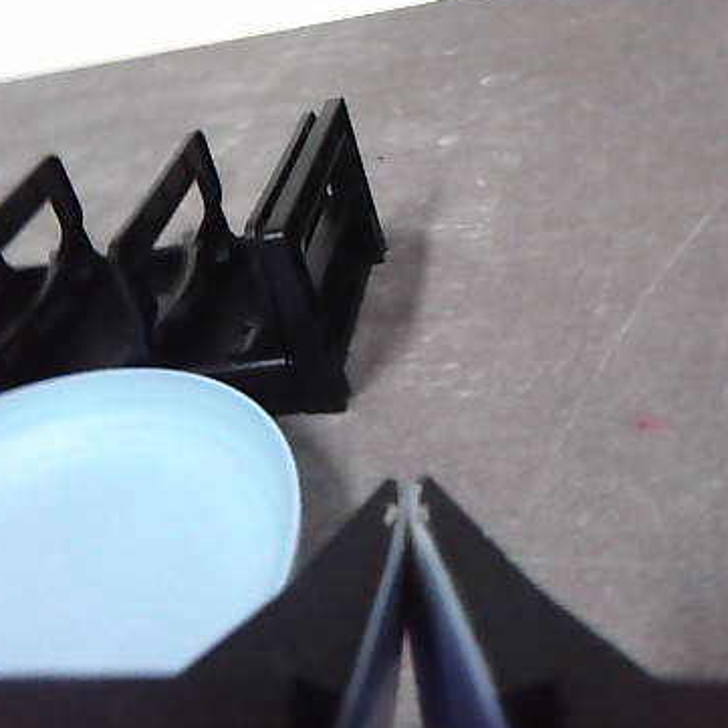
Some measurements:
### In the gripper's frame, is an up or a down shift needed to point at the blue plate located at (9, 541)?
In gripper coordinates, the vertical direction toward the blue plate located at (9, 541) is down.

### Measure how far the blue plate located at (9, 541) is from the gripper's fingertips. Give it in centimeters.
The blue plate located at (9, 541) sits 24.9cm from the gripper's fingertips.

